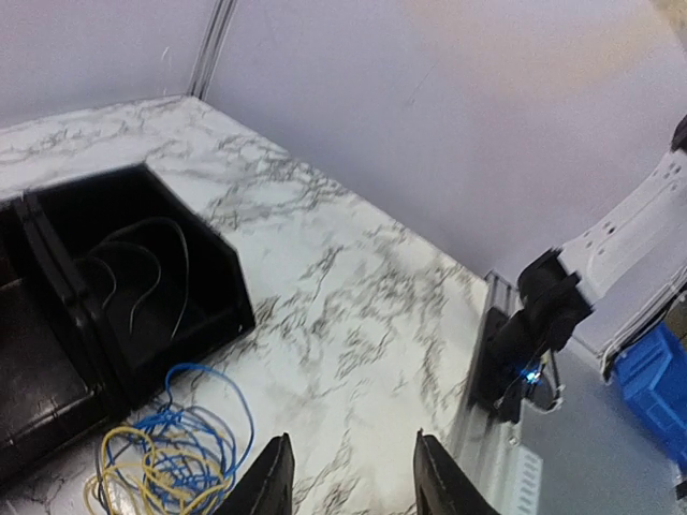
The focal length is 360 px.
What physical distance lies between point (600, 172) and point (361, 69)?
0.437 meters

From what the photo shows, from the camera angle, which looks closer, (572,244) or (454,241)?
(572,244)

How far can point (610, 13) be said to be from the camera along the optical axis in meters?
0.361

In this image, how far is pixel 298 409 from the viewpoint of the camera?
0.269 metres

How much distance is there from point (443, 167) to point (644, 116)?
0.357 meters

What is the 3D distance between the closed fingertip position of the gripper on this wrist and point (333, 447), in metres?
0.185

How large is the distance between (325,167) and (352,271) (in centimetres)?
30.6

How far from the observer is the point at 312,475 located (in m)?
0.231

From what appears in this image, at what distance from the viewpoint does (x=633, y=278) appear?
498 millimetres

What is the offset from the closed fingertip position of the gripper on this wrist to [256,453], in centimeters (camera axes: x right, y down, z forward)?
(-6.8, 8.0, 13.4)

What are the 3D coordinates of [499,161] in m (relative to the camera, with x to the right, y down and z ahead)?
(0.242, -0.167, 0.538)

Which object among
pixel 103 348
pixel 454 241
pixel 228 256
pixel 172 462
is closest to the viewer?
pixel 103 348

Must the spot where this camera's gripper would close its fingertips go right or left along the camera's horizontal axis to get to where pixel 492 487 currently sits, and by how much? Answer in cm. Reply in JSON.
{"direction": "right", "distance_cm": 13.1}

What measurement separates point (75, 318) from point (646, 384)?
2.296 feet

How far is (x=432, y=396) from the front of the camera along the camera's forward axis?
33.7 cm

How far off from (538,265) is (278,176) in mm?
389

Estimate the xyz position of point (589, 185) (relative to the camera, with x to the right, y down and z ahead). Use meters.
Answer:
(0.387, -0.129, 0.490)

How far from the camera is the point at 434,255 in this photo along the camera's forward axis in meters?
0.556

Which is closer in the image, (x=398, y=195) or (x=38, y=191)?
(x=38, y=191)

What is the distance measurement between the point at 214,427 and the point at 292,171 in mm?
438

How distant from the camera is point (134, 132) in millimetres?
467

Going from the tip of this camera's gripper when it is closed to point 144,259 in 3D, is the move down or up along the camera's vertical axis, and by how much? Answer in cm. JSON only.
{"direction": "up", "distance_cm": 5.8}

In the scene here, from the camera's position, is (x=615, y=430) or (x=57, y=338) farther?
(x=615, y=430)

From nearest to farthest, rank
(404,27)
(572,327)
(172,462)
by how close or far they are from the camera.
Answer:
(172,462) → (572,327) → (404,27)

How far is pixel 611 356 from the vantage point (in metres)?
0.542

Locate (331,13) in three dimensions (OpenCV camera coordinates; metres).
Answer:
(-0.034, -0.451, 0.543)

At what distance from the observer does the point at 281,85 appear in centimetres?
63.9
